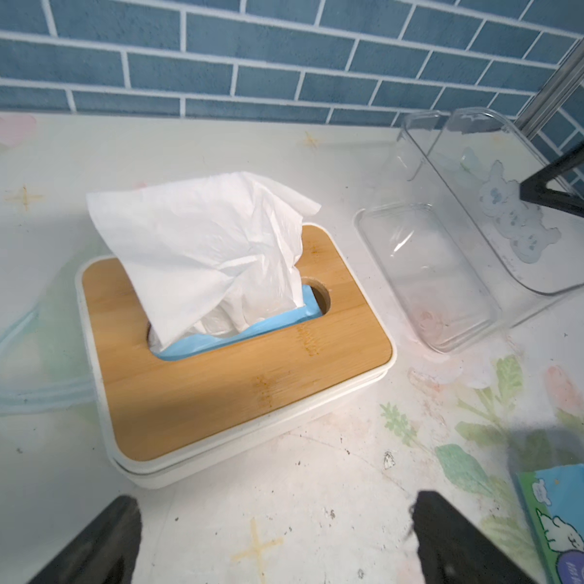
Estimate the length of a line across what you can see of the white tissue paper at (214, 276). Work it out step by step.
True span ≈ 7.9 cm
Edges: (200, 178), (223, 337)
Apparent span = sqrt((223 - 200)^2 + (337 - 178)^2) = 161 px
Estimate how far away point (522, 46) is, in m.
0.493
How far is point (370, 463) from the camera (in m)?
0.246
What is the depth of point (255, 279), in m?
0.146
